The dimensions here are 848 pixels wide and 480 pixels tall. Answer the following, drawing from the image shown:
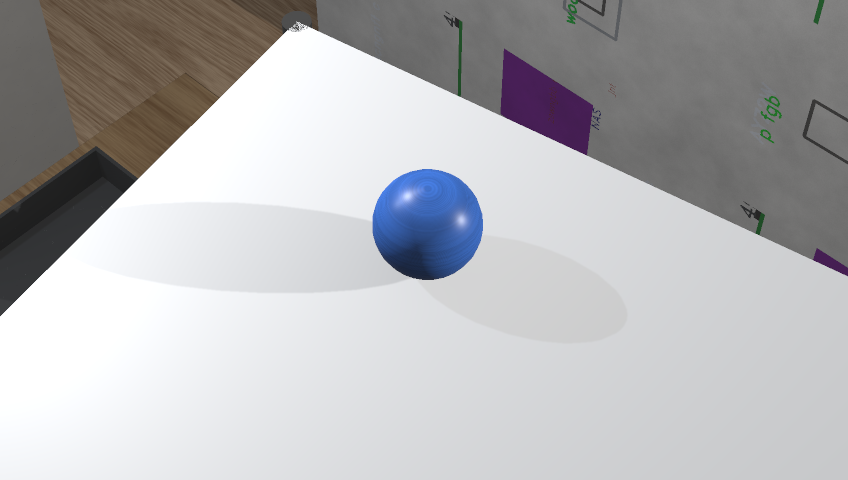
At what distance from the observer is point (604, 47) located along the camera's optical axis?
1.206 metres

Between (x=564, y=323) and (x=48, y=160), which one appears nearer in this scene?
(x=564, y=323)

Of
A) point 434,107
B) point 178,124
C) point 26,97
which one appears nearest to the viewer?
point 434,107

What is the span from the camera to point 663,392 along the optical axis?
1.698 ft

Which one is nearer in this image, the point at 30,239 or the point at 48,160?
the point at 30,239

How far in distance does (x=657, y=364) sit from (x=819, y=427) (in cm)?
5.8

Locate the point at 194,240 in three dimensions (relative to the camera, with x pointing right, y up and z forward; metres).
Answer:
(-0.086, 0.000, 0.559)

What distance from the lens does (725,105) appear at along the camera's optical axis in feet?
3.755

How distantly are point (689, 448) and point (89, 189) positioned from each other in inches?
34.22

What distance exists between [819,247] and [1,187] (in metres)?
0.922

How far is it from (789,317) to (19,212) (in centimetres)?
83.6

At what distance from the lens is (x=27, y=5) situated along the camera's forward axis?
153.7 cm

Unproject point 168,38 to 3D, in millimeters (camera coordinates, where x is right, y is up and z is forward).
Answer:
(-422, 333, 2480)

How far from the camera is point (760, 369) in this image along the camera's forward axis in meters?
0.523

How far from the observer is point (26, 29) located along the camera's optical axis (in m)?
1.555

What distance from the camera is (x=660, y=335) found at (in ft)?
1.746

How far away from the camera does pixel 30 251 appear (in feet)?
4.063

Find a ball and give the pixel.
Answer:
(427,224)
